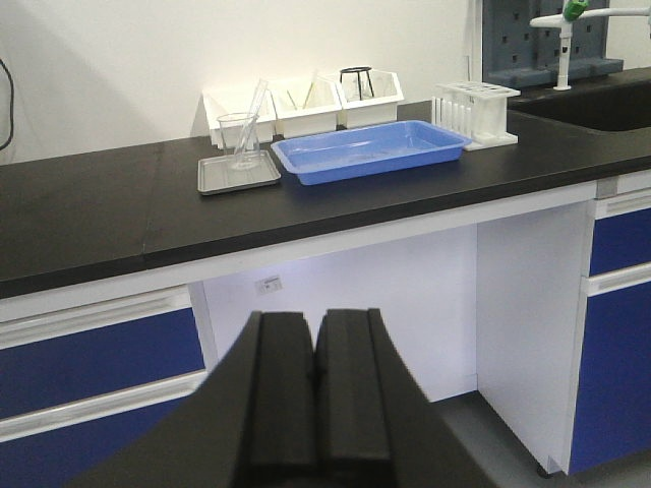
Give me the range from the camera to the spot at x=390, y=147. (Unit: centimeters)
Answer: Around 104.0 centimeters.
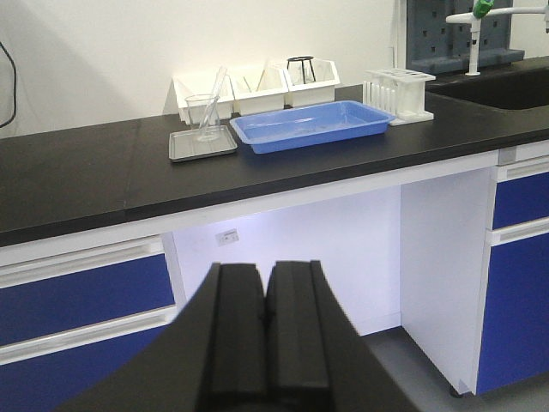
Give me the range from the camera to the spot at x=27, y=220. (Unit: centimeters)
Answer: Around 67.2 centimeters.
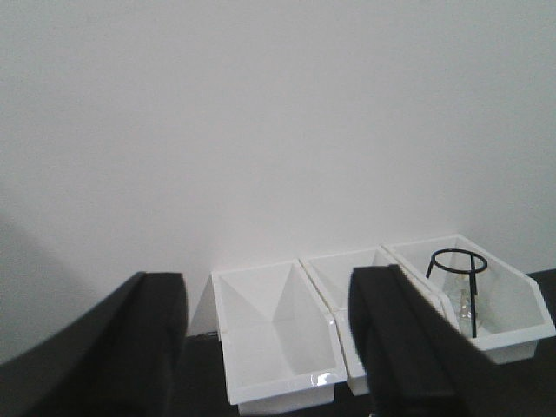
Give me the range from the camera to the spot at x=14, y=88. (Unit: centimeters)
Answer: Around 59.3 centimeters.
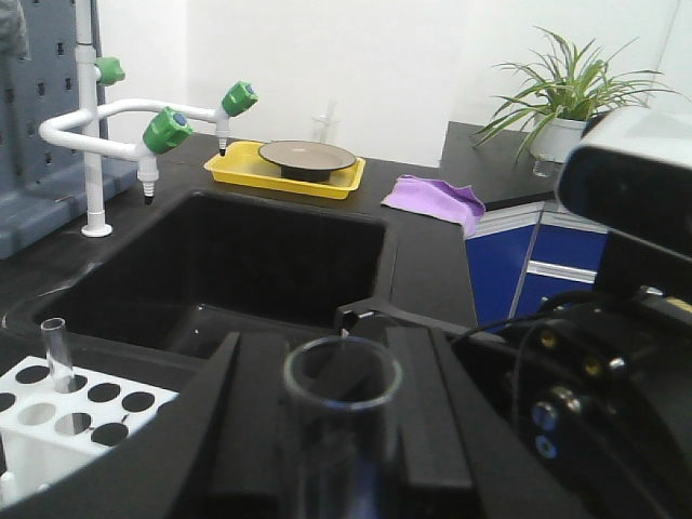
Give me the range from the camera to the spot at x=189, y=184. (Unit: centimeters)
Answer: Around 109.9 centimeters.
